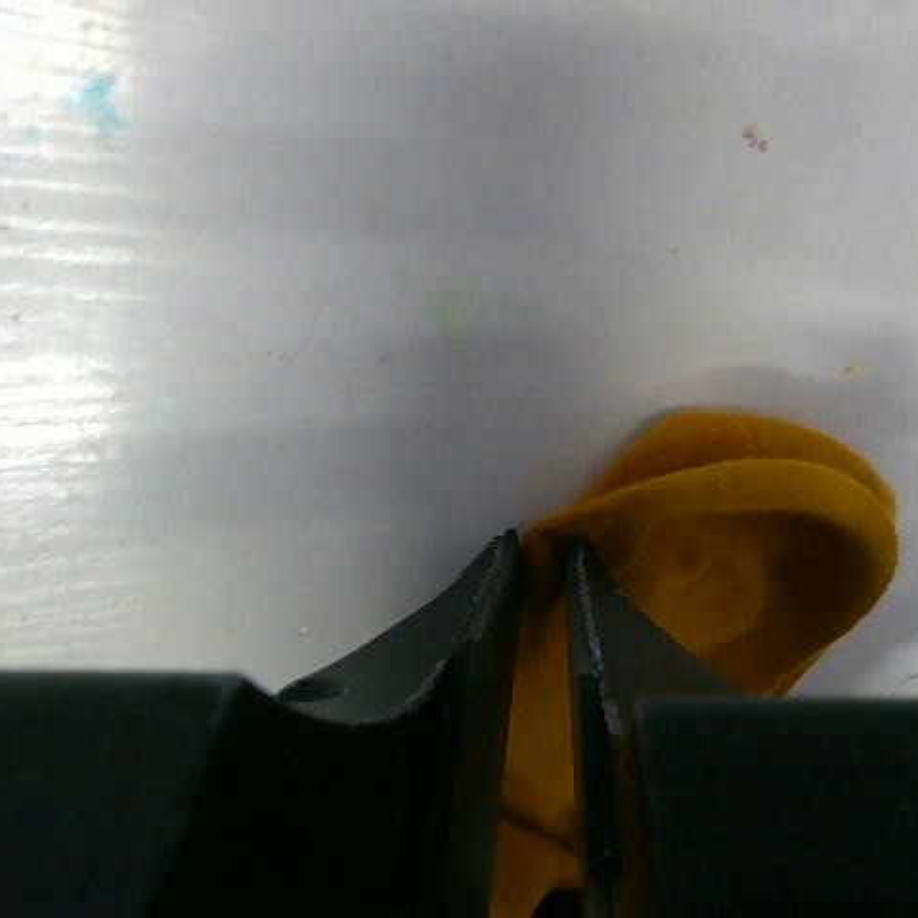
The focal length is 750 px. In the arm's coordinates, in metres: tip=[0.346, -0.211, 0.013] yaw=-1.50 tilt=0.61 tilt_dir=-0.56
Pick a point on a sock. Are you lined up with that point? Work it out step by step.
Sock: at (746, 555)
Going straight down, the gripper lands at: (539, 550)
Error right in the image ≈ 0.047 m
Error up in the image ≈ -0.008 m
Image right, in the arm's axes = (cos(yaw), sin(yaw)) = (cos(-1.50), sin(-1.50)) = (0.071, -0.997)
Image up, in the arm's axes = (-sin(yaw), cos(yaw)) = (0.997, 0.071)
Move = error right × image right + error up × image up = 0.047 × (0.071, -0.997) + (-0.008) × (0.997, 0.071) = (-0.005, -0.047) m
Goal = tip + move = (0.346, -0.211) + (-0.005, -0.047) = (0.341, -0.258) m
Distance to move = √((-0.005)² + (-0.047)²) = 0.047 m
Lined up (within 0.02 m)? 0.047 ≥ 0.02, so no
